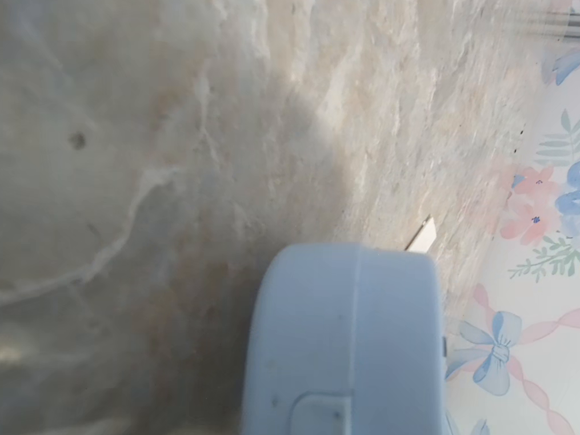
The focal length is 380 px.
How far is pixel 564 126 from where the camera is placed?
0.69 metres

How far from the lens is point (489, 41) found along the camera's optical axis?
0.860 ft

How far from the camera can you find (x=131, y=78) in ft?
0.24

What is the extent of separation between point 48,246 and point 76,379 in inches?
1.09

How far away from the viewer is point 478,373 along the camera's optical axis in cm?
67.3

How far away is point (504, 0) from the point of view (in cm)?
26.6

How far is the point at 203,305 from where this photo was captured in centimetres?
10.2

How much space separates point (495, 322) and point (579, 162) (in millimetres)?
319

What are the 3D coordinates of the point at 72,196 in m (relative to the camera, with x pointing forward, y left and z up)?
(0.070, 0.037, 0.003)

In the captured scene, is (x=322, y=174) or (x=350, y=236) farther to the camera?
(x=350, y=236)

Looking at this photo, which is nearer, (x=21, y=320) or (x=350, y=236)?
(x=21, y=320)

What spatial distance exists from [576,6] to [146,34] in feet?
2.86

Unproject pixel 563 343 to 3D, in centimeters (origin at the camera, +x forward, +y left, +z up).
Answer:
(61.8, -48.1, -20.7)

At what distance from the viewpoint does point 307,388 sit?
0.07m

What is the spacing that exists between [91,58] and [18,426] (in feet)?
0.20

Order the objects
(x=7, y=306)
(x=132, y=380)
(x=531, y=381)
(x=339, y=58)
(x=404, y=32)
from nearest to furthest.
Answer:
1. (x=7, y=306)
2. (x=132, y=380)
3. (x=339, y=58)
4. (x=404, y=32)
5. (x=531, y=381)

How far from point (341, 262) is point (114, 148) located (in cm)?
5.0

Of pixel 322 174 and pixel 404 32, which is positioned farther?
pixel 404 32

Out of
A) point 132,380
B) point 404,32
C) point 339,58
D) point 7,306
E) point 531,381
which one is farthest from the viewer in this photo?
point 531,381

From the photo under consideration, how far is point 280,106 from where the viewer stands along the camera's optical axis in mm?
106

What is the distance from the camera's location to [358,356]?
0.07 meters

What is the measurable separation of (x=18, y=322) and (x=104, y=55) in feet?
0.14

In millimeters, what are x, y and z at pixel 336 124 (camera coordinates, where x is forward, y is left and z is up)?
(131, -16, 29)
